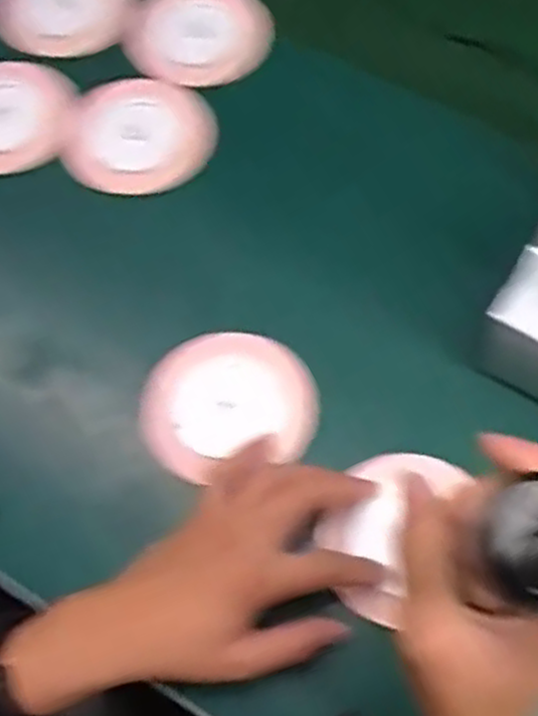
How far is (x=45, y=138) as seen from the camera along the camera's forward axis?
0.603 metres

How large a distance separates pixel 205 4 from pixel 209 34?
1.17 inches

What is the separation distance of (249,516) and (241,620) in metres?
0.055

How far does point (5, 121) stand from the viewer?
0.612 m

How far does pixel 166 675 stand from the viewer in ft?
1.388

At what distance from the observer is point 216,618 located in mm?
422

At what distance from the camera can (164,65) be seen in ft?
2.013

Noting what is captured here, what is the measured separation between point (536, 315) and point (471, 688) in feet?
0.706

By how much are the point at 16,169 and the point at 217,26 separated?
19.0cm

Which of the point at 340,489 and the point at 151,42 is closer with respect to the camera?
the point at 340,489

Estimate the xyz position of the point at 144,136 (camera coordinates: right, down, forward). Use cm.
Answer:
(-9.2, -16.5, 59.3)

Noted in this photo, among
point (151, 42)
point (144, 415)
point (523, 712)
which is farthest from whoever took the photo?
point (151, 42)

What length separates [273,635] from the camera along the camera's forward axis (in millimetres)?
425

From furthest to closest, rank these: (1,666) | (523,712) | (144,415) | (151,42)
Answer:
(151,42) > (144,415) > (1,666) > (523,712)

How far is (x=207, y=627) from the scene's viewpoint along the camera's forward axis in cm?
42.2

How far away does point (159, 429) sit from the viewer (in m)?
0.509

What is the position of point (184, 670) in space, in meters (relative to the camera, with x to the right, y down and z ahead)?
(-0.044, 0.167, 0.421)

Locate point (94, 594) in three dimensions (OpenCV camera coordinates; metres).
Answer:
(-0.096, 0.131, 0.440)

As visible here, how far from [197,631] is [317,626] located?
0.065 meters

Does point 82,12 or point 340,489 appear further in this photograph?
point 82,12

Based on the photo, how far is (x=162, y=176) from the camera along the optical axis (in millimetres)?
576

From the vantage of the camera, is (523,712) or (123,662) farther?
(123,662)

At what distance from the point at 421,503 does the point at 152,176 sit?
37.2 centimetres
